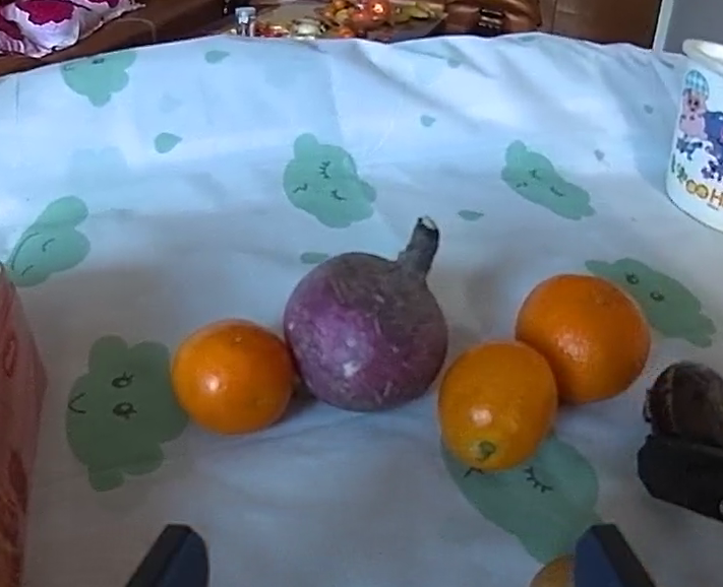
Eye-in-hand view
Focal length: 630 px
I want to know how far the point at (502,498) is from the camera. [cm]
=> In camera coordinates, the point at (502,498) has a depth of 17.1 cm.
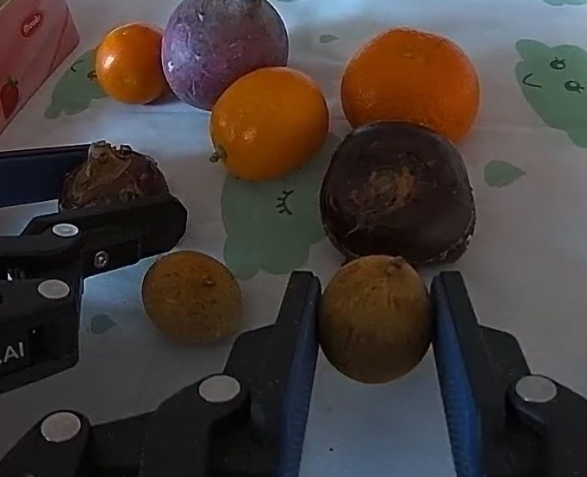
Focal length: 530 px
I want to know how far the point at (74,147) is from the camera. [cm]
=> In camera coordinates, the point at (74,147) has a depth of 17.8 cm.
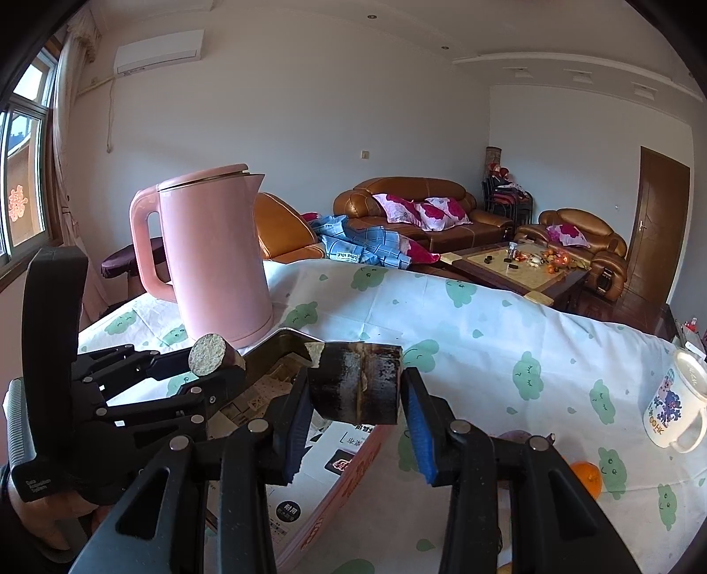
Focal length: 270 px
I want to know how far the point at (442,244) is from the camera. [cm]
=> In camera coordinates, the point at (442,244) has a depth of 228.1 cm.
